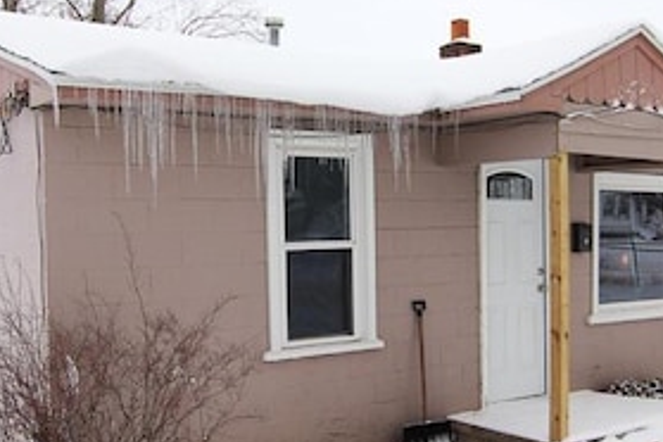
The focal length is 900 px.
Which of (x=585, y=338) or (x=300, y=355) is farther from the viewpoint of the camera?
(x=585, y=338)

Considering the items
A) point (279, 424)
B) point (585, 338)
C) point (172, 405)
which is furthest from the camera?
point (585, 338)

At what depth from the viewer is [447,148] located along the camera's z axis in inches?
265

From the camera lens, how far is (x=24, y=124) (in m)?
5.53

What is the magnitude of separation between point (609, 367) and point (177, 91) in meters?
4.80

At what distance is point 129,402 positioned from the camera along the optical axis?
17.0ft

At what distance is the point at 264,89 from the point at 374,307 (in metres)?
1.83

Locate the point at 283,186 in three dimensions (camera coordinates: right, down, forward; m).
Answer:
(-0.32, -0.23, 6.15)

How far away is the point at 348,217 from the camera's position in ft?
21.1

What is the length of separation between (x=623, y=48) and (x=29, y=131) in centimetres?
407

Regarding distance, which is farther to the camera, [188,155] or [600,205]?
[600,205]

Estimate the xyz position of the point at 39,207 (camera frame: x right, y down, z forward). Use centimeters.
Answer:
(-170, -7, 535)

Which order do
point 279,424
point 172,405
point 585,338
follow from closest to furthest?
point 172,405 < point 279,424 < point 585,338

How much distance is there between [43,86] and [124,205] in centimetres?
87

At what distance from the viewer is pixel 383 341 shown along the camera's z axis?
650 centimetres

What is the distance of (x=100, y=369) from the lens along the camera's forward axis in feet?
16.0

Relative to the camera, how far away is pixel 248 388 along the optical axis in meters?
5.87

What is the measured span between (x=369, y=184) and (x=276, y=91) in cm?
119

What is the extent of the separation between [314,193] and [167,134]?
1.18m

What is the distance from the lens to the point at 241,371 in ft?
19.1

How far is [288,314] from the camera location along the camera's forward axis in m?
6.19

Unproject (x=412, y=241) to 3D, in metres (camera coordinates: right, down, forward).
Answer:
(0.60, 0.15, 6.65)

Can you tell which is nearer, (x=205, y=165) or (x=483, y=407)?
(x=205, y=165)
